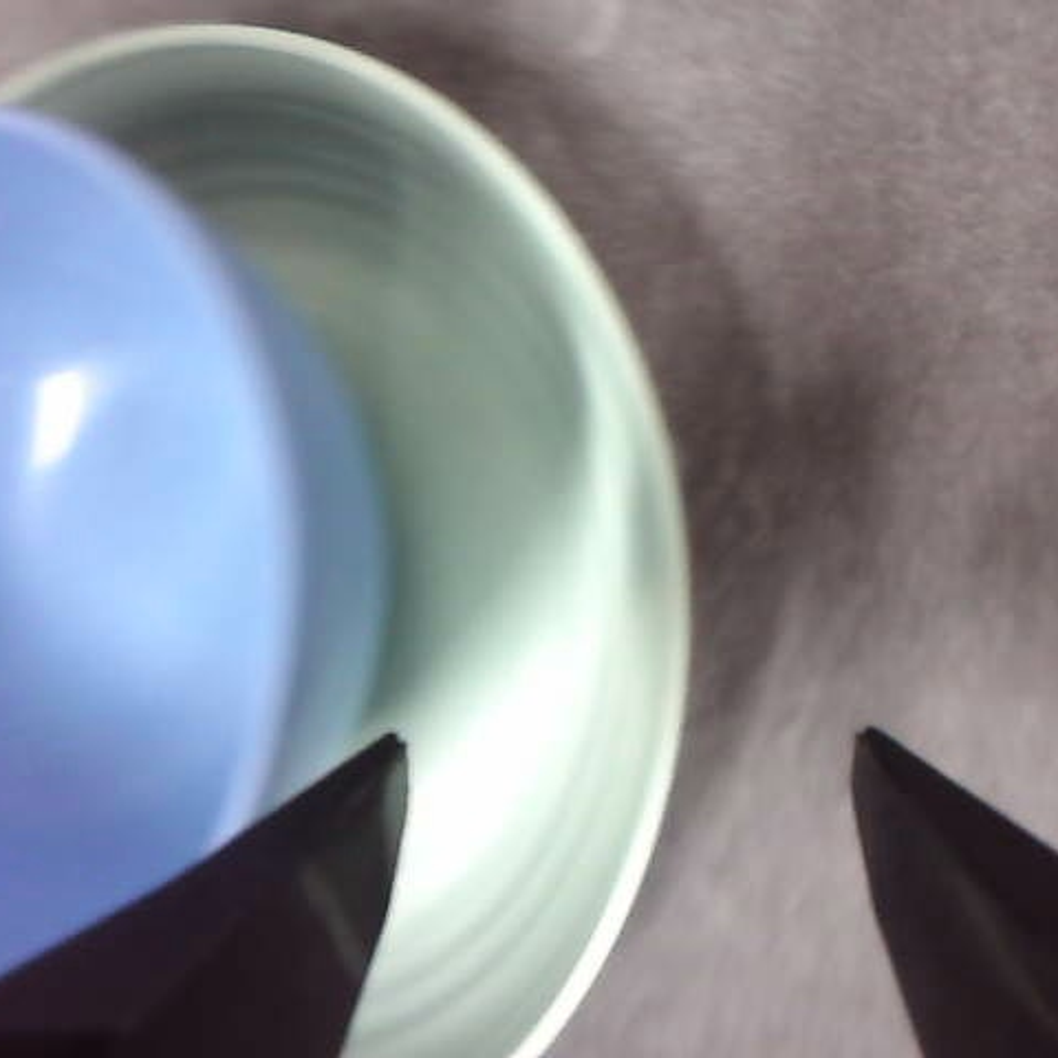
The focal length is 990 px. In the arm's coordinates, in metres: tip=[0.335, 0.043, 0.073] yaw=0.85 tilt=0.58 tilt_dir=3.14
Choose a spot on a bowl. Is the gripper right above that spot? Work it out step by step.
Bowl: at (146, 530)
Where the gripper would land: (735, 720)
Offset right in the picture ~ -0.120 m
Offset up in the picture ~ 0.032 m
Picture right, in the arm's axes = (cos(yaw), sin(yaw)) = (cos(0.85), sin(0.85)) = (0.660, 0.751)
Picture up, in the arm's axes = (-sin(yaw), cos(yaw)) = (-0.751, 0.660)
Move = offset right * picture right + offset up * picture up = -0.120 * (0.660, 0.751) + 0.032 * (-0.751, 0.660) = (-0.103, -0.069) m
New position = tip + move = (0.335, 0.043) + (-0.103, -0.069) = (0.232, -0.026) m
Distance to move = sqrt((-0.103)**2 + (-0.069)**2) = 0.124 m
Lined up (within 0.02 m)? 0.124 >= 0.02, so no
